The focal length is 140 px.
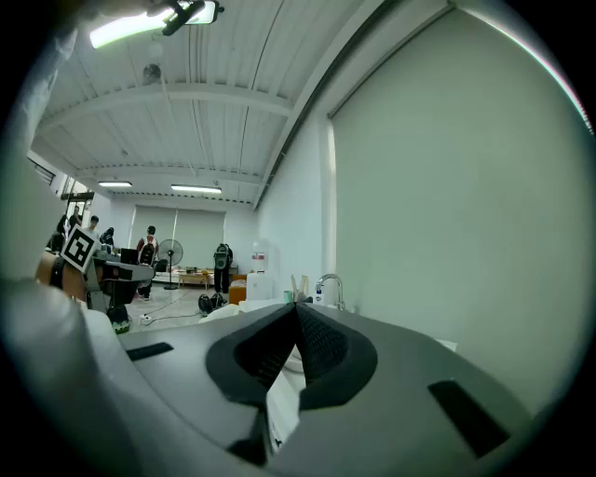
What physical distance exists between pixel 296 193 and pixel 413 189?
1.124 meters

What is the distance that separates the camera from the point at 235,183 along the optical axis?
3.083 metres

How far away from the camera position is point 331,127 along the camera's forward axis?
117.8 centimetres

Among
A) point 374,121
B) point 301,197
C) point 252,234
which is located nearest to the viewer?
point 374,121

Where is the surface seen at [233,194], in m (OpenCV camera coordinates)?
(-1.775, -1.124, 3.627)

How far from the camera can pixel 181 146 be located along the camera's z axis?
5.843ft

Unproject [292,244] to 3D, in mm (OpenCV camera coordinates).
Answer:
(-45, 103, 1453)

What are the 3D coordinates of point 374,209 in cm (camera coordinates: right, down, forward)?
(45.3, -14.9, 75.2)

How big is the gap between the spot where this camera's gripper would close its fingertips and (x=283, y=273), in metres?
1.613

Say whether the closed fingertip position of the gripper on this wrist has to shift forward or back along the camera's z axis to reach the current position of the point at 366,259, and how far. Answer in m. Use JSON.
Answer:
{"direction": "forward", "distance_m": 0.674}

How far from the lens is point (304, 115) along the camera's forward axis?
1.439m

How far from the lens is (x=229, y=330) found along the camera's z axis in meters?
0.063

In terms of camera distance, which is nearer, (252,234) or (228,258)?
(228,258)

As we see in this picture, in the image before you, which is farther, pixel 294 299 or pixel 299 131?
pixel 299 131

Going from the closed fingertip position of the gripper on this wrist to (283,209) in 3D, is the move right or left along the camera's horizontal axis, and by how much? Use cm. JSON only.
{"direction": "left", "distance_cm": 17.8}

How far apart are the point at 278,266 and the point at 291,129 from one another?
1.815 meters

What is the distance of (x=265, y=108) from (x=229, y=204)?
125.26 inches

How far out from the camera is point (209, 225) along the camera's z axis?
3.749m

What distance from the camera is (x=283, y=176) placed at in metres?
2.015

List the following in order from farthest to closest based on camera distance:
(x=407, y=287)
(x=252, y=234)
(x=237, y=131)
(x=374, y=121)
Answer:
(x=252, y=234)
(x=237, y=131)
(x=374, y=121)
(x=407, y=287)

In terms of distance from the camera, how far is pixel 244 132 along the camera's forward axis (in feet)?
5.707

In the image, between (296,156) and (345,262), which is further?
(296,156)

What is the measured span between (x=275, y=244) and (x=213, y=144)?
6.437 ft

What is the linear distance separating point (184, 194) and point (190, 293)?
9.174 feet

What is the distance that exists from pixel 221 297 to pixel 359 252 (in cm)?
245.8

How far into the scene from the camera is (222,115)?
54.96 inches

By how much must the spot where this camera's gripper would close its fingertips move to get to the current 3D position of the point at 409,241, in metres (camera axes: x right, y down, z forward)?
(0.528, -0.020, 0.446)
